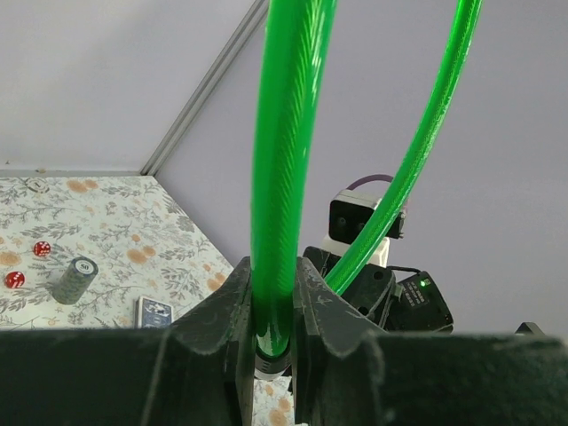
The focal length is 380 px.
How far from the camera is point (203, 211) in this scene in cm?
100.2

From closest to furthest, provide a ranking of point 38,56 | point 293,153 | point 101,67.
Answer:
point 293,153
point 38,56
point 101,67

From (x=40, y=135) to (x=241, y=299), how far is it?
781mm

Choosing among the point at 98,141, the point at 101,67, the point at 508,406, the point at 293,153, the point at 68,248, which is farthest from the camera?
the point at 98,141

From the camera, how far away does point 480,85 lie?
2.340ft

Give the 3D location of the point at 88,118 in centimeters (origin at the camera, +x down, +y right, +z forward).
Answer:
(-19.1, -39.6, 76.8)

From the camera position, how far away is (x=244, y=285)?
0.354 ft

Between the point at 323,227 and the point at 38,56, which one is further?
the point at 323,227

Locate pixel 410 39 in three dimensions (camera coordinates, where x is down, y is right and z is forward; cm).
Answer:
(-34.6, 25.2, 76.0)

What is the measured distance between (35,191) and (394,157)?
70.3 centimetres

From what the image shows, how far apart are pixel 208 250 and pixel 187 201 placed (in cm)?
16.7

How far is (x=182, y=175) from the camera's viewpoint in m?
1.02

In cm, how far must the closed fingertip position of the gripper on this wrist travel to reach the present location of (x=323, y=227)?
73.2

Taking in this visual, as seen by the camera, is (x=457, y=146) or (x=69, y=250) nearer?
(x=69, y=250)

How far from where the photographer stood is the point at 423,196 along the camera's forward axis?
0.78m

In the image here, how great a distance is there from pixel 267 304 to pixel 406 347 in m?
0.07

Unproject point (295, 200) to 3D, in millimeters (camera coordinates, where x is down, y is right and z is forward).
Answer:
(-3, 3, 90)

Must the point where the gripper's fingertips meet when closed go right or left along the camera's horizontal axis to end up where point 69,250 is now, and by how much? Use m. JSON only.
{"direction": "left", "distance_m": 0.367}

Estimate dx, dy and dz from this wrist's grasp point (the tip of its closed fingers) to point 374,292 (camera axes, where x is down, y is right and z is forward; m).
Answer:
(0.037, 0.067, 0.126)

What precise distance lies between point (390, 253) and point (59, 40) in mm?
719

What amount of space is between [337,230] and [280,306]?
0.748 feet

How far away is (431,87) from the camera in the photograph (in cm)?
75.4

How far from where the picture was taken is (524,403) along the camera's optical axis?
3.0cm

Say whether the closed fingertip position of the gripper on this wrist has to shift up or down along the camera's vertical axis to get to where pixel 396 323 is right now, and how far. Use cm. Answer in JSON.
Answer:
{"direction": "down", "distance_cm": 7.8}

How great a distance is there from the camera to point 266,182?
0.285ft

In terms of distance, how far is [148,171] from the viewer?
103.5 cm

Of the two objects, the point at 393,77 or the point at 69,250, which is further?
the point at 393,77
